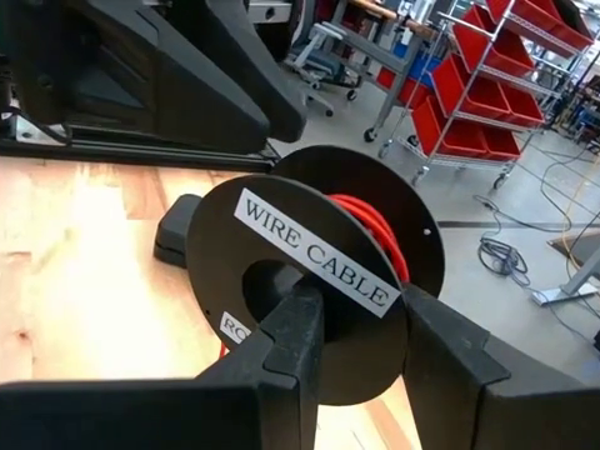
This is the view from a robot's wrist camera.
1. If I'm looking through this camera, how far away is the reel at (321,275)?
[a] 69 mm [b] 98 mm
b
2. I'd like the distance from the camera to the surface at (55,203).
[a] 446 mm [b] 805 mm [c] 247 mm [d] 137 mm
a
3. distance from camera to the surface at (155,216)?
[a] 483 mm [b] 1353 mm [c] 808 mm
a
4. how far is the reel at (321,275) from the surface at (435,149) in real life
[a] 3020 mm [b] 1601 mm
a
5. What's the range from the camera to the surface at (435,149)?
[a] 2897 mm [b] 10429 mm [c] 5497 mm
a
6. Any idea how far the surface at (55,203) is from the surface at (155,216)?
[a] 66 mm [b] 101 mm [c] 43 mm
b
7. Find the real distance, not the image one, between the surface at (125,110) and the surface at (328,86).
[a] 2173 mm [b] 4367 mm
b
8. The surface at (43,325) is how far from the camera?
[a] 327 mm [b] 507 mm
a
